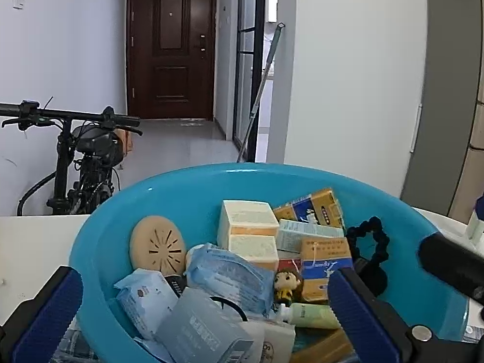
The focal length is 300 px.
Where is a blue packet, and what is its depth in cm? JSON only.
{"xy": [215, 269], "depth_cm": 24.9}
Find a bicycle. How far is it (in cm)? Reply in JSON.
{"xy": [94, 138], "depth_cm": 113.8}
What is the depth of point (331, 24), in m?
1.263
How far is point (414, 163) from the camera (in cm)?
157.8
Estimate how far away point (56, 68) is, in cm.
144.5
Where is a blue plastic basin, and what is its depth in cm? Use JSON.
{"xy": [188, 197], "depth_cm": 35.7}
